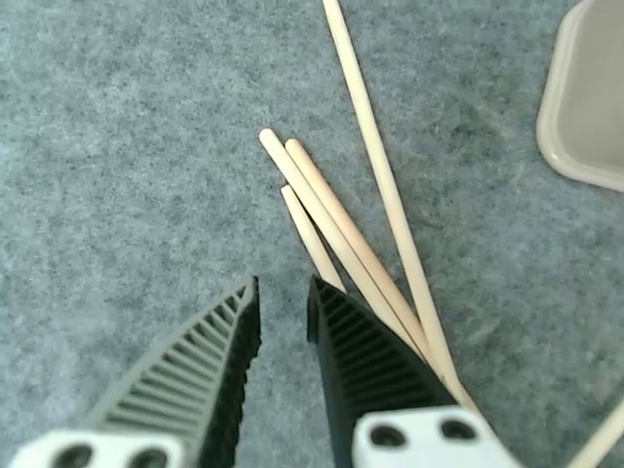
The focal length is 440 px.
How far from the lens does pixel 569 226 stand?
6.37 inches

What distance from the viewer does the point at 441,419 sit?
7.4 cm

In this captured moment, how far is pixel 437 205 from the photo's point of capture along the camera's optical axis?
162 millimetres

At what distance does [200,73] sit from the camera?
166 millimetres

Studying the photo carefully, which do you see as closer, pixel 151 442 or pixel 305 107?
pixel 151 442

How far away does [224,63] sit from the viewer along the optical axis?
0.546ft

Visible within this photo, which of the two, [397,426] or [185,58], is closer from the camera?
[397,426]

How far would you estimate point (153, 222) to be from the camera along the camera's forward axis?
15.8 cm

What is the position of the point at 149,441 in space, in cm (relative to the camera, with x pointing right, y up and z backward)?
(-2.6, -3.3, -7.1)

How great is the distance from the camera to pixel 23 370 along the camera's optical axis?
151mm

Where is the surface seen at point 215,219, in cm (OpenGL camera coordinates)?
(-3.5, 0.6, -15.9)

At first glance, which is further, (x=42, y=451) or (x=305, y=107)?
(x=305, y=107)

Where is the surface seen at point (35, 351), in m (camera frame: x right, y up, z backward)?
(-0.095, -0.040, -0.152)

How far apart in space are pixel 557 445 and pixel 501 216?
3.20 inches

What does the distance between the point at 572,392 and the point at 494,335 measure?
3.3 centimetres

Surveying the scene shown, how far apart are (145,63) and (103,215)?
0.194 feet

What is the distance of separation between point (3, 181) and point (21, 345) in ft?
0.19

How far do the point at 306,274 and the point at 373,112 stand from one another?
6.6 centimetres

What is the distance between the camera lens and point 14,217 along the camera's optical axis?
158 mm

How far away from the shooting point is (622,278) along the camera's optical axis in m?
0.16
